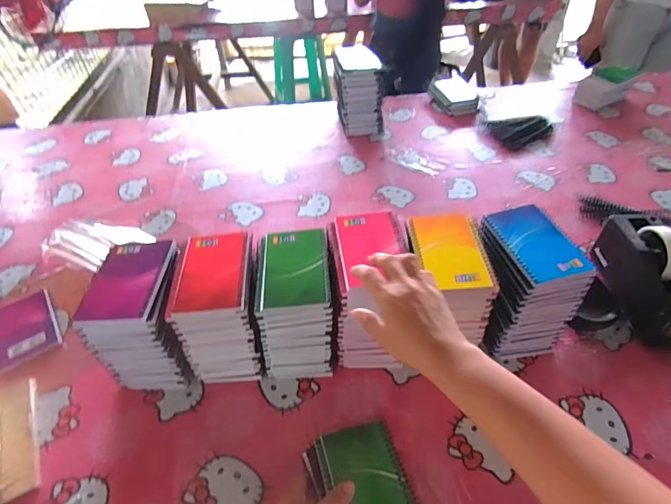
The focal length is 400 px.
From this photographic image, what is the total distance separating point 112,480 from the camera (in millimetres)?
477

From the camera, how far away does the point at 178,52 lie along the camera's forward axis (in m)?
2.129

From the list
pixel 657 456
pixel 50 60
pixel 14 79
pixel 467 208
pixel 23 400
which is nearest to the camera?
pixel 657 456

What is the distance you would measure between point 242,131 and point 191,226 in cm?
40.0

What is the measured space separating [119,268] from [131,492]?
10.46 inches

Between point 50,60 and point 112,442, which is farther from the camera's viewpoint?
point 50,60

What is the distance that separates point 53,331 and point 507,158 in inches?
37.84

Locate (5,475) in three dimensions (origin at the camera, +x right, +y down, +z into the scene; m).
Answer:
(-0.391, 0.266, 0.483)

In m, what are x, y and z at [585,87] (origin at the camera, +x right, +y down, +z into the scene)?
(0.695, -0.457, 1.090)

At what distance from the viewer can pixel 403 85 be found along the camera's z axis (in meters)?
1.837

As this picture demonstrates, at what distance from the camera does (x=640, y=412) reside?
0.498 meters

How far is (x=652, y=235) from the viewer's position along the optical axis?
22.71 inches

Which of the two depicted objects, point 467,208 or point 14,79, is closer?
point 467,208

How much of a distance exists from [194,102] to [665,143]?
2129mm

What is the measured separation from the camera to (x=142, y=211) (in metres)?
0.851

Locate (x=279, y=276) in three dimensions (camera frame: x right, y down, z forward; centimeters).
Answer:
(-6.9, 3.1, 49.8)

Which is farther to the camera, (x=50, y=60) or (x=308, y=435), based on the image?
(x=50, y=60)

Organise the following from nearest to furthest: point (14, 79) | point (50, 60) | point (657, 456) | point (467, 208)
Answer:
point (657, 456), point (467, 208), point (14, 79), point (50, 60)

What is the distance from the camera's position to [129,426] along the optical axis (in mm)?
523

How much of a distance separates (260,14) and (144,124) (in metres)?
1.527

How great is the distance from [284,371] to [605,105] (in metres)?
1.126

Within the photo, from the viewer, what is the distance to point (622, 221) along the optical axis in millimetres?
625

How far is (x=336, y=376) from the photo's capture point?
563mm
